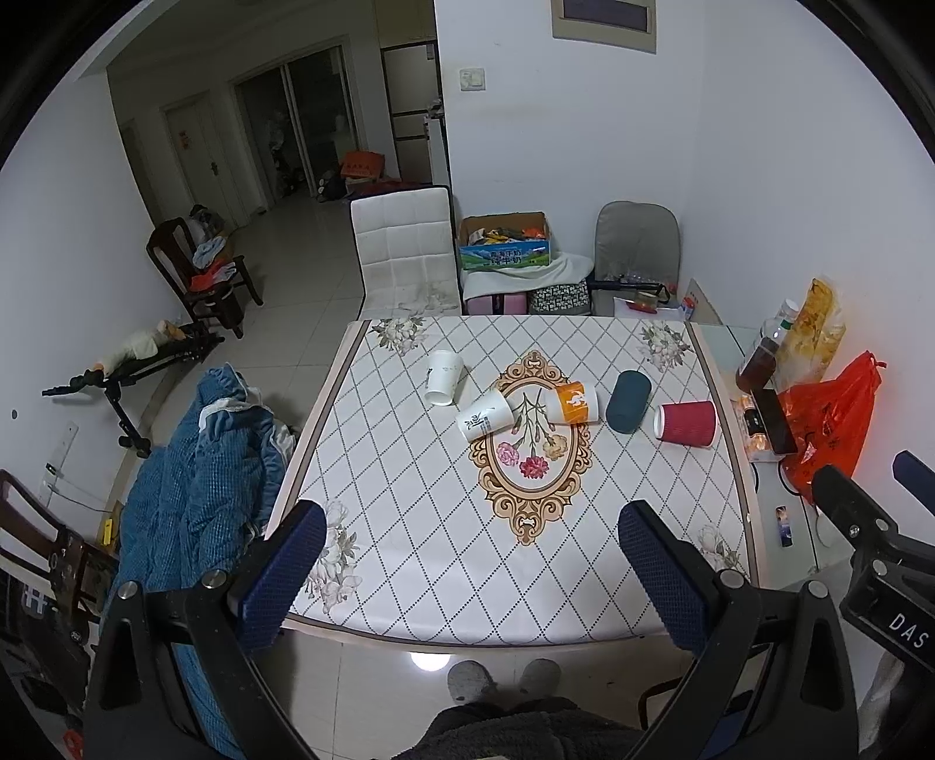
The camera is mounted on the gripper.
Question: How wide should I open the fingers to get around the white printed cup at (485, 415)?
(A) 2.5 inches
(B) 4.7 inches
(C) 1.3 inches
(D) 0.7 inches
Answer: (A)

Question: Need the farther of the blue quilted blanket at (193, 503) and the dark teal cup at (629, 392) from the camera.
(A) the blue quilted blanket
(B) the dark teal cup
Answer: (A)

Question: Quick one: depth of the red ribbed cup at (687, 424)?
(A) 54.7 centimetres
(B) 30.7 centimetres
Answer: (A)

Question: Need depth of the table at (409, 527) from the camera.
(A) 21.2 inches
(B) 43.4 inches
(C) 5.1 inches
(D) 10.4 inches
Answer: (A)

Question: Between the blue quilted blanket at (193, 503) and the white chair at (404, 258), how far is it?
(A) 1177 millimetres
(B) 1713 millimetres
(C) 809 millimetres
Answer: (A)

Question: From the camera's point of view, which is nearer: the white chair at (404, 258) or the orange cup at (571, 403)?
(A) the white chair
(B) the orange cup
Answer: (B)

